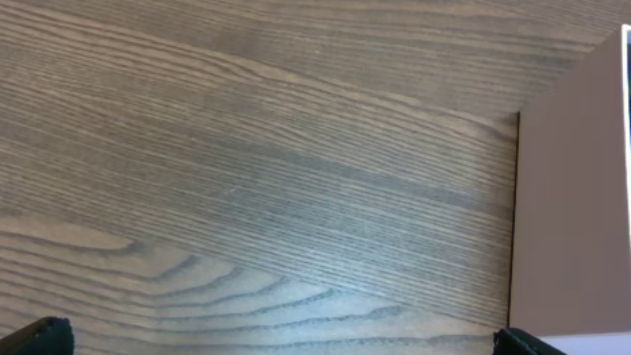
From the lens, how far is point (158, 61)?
33.3cm

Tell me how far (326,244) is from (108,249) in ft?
0.473

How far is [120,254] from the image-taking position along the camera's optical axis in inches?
10.78

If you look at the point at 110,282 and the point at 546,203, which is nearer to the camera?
the point at 110,282

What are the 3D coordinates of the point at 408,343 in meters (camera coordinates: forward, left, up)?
(0.287, -0.060, -0.108)

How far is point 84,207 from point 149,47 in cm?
13.6

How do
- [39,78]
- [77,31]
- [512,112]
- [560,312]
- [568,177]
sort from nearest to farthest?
1. [560,312]
2. [568,177]
3. [39,78]
4. [77,31]
5. [512,112]

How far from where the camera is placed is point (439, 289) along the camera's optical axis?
1.002 feet

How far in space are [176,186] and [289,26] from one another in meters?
0.167

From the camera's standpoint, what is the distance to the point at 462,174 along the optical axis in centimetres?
34.3

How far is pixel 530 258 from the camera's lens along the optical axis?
29.6cm

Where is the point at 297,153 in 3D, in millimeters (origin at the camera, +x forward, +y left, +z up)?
(325, 14, 18)

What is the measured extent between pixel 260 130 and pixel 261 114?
1.4cm

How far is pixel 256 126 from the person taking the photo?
1.072ft

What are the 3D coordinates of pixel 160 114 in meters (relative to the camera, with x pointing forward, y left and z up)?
(0.316, 0.115, 0.047)

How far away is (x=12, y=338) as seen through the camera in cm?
7.5

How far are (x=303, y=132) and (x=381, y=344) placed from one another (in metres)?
0.158

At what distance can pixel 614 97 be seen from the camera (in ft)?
0.870

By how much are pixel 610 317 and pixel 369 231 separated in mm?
143

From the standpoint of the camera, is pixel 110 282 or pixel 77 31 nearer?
pixel 110 282

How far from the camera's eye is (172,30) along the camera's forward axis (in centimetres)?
34.6

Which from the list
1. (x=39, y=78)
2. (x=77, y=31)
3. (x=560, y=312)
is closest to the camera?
(x=560, y=312)

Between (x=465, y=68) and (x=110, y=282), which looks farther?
(x=465, y=68)
